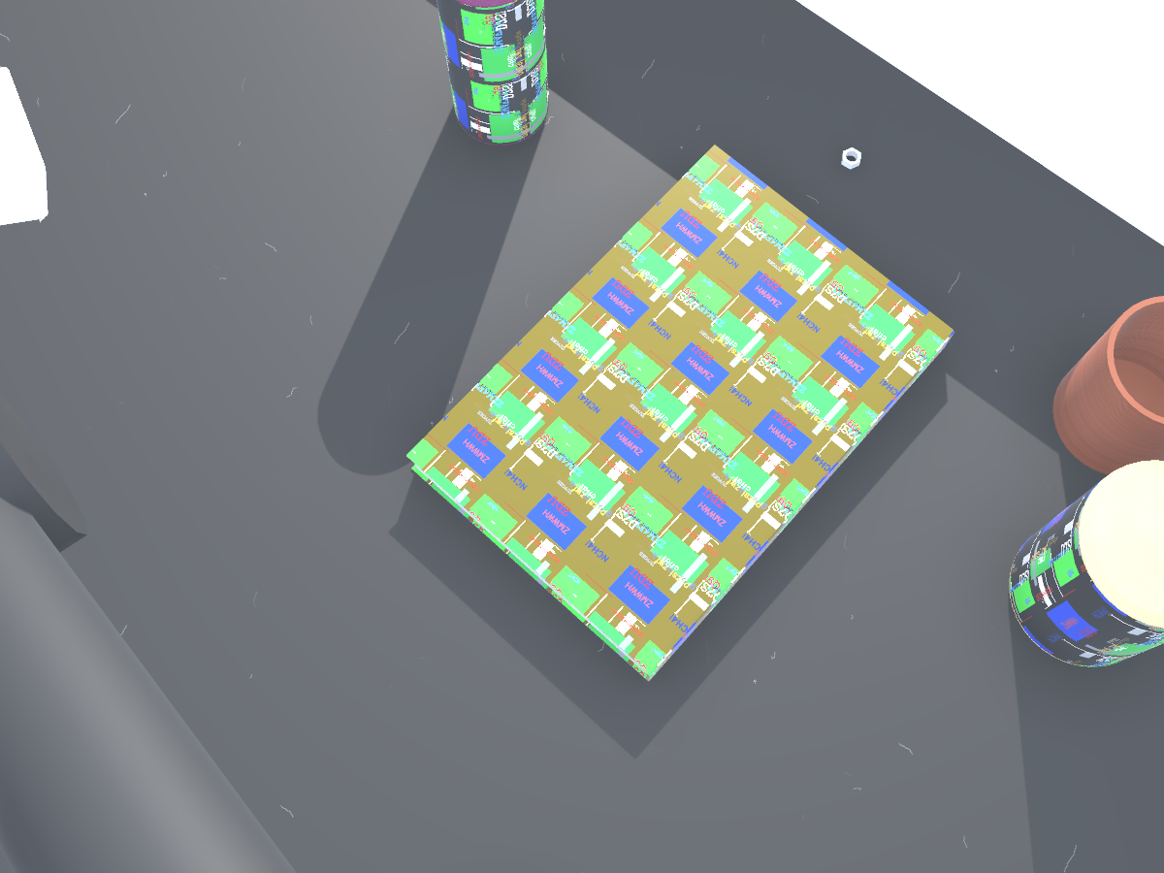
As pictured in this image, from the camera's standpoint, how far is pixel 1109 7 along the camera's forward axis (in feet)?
3.45

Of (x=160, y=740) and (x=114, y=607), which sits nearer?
(x=160, y=740)

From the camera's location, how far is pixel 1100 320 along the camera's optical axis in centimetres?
73.0

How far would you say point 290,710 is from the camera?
2.184 ft

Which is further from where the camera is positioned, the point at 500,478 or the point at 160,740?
the point at 500,478

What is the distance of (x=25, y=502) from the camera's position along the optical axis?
16.42 inches

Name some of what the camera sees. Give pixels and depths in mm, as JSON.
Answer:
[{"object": "nut", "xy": [853, 153], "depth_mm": 759}, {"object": "can", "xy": [1097, 572], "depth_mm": 576}]

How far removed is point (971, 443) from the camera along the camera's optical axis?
708 millimetres

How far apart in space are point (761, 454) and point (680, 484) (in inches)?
1.73

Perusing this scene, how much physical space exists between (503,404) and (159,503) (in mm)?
184

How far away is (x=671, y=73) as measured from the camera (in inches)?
30.66

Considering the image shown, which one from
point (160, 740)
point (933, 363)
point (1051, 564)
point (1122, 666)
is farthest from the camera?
point (933, 363)

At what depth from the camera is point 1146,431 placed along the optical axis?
64.2 centimetres

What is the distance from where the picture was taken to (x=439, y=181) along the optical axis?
75.7cm

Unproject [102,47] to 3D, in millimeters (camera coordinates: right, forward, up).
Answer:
(-276, 785, 224)

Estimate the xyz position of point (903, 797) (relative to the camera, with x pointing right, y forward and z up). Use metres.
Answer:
(0.154, 0.652, -0.173)

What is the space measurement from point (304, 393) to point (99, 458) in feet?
0.36

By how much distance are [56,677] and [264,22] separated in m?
0.54
